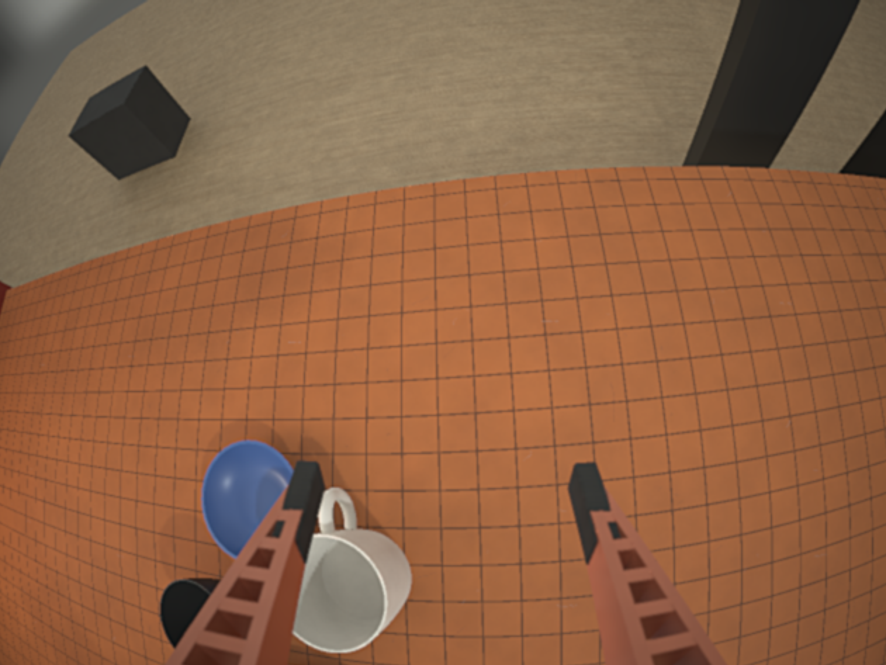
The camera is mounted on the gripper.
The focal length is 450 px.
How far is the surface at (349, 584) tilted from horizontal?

around 0 deg

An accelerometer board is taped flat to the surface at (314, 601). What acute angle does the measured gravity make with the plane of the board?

around 3 deg

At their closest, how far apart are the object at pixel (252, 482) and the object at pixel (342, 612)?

around 1.7 cm

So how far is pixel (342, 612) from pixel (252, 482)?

around 14.3 cm

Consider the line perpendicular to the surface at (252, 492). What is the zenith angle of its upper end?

around 0 deg

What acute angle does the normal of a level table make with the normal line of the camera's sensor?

around 22 deg

